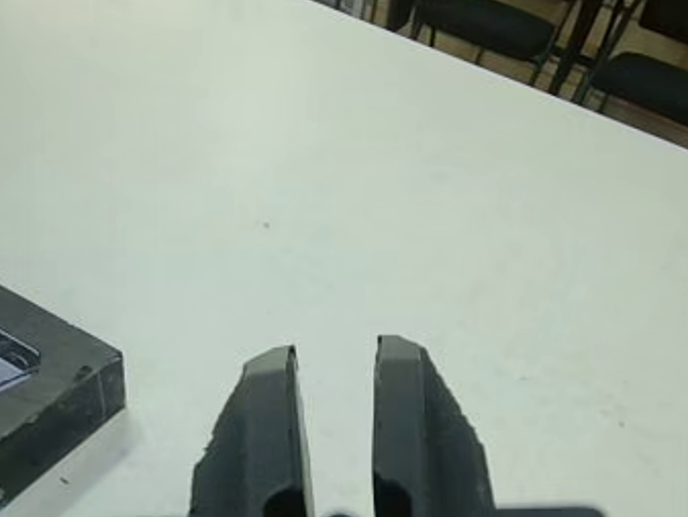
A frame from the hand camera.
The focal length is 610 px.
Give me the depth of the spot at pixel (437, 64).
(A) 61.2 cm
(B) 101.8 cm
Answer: A
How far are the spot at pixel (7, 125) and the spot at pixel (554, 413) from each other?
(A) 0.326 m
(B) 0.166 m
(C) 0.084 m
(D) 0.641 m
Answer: A
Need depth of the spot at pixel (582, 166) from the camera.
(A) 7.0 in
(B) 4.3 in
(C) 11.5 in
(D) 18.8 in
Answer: D
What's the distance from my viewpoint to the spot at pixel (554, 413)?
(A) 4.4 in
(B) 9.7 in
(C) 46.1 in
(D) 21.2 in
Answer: B
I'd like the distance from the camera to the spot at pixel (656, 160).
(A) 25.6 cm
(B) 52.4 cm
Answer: B
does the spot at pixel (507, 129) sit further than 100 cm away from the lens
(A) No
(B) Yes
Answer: A
